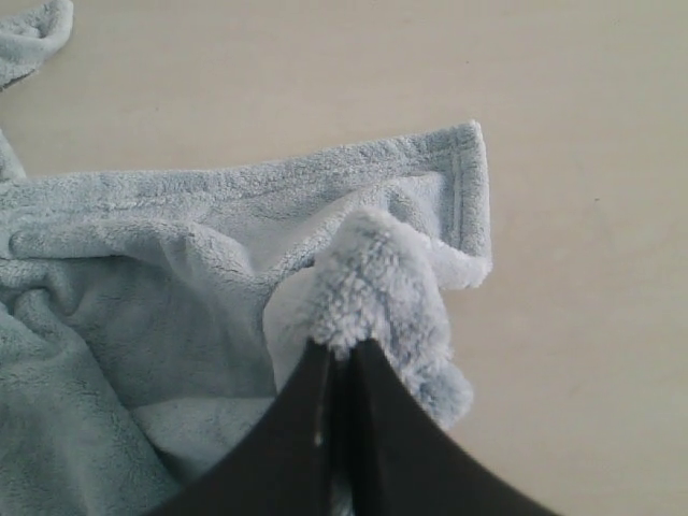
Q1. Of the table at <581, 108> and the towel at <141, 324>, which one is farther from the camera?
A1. table

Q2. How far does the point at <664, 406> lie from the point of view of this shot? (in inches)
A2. 11.7

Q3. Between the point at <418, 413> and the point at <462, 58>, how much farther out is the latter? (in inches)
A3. 12.5

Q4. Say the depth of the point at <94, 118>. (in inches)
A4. 15.5

